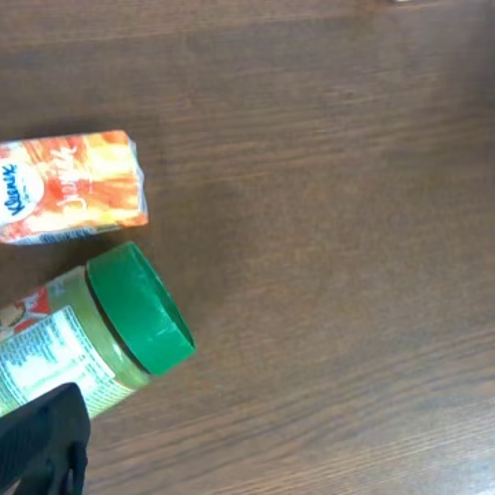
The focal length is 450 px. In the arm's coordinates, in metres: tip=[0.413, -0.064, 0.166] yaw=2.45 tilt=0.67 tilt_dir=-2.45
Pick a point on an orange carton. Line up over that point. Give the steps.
Orange carton: pixel (66, 180)
Where the gripper would land: (264, 362)
Gap right in the picture: about -0.110 m
Gap up in the picture: about 0.096 m
Picture right, in the arm's axes = (cos(yaw), sin(yaw)) = (cos(2.45), sin(2.45)) = (-0.770, 0.638)
Picture up, in the arm's axes = (-sin(yaw), cos(yaw)) = (-0.638, -0.770)
Move = gap right * picture right + gap up * picture up = -0.110 * (-0.770, 0.638) + 0.096 * (-0.638, -0.770) = (0.023, -0.144) m
New position = tip + move = (0.413, -0.064) + (0.023, -0.144) = (0.436, -0.208) m
Length of the move = sqrt(0.023^2 + (-0.144)^2) = 0.146 m
Lined up before moving (within 0.02 m)? 0.146 >= 0.02, so no
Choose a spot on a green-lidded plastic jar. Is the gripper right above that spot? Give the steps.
Green-lidded plastic jar: pixel (94, 332)
Where the gripper would land: (264, 362)
Gap right in the picture: about -0.076 m
Gap up in the picture: about 0.016 m
Picture right, in the arm's axes = (cos(yaw), sin(yaw)) = (cos(2.45), sin(2.45)) = (-0.770, 0.638)
Picture up, in the arm's axes = (-sin(yaw), cos(yaw)) = (-0.638, -0.770)
Move = gap right * picture right + gap up * picture up = -0.076 * (-0.770, 0.638) + 0.016 * (-0.638, -0.770) = (0.048, -0.061) m
New position = tip + move = (0.413, -0.064) + (0.048, -0.061) = (0.461, -0.125) m
Length of the move = sqrt(0.048^2 + (-0.061)^2) = 0.078 m
Lined up (within 0.02 m)? 0.078 >= 0.02, so no
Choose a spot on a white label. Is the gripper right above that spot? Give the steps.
White label: pixel (48, 356)
Where the gripper would land: (264, 362)
Gap right in the picture: about -0.093 m
Gap up in the picture: about 0.006 m
Picture right, in the arm's axes = (cos(yaw), sin(yaw)) = (cos(2.45), sin(2.45)) = (-0.770, 0.638)
Picture up, in the arm's axes = (-sin(yaw), cos(yaw)) = (-0.638, -0.770)
Move = gap right * picture right + gap up * picture up = -0.093 * (-0.770, 0.638) + 0.006 * (-0.638, -0.770) = (0.068, -0.064) m
New position = tip + move = (0.413, -0.064) + (0.068, -0.064) = (0.481, -0.128) m
Length of the move = sqrt(0.068^2 + (-0.064)^2) = 0.093 m
Lined up (within 0.02 m)? 0.093 >= 0.02, so no
